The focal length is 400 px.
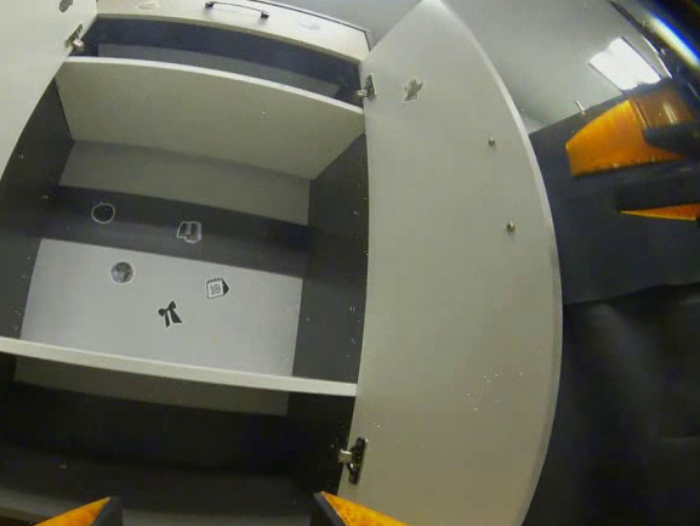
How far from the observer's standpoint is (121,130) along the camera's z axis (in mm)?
555

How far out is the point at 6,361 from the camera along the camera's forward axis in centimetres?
35.8

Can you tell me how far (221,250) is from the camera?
645mm

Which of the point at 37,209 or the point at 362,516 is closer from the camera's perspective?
the point at 362,516

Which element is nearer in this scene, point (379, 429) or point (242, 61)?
point (379, 429)

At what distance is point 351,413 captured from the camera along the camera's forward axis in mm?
415

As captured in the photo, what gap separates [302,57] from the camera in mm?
605

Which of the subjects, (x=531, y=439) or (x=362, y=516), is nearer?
(x=362, y=516)

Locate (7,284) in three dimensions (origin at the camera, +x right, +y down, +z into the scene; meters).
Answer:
(-0.447, 0.013, 0.368)

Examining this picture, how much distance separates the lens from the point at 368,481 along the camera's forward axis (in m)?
0.34

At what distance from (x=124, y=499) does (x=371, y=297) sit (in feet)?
1.29

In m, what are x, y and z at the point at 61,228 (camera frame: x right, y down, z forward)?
(-0.461, -0.086, 0.509)

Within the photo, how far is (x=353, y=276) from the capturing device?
20.61 inches

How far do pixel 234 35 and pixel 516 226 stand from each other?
0.56 m

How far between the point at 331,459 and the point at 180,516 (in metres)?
0.20

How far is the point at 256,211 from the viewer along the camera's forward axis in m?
0.70

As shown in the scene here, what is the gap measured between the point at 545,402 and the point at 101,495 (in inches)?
17.81
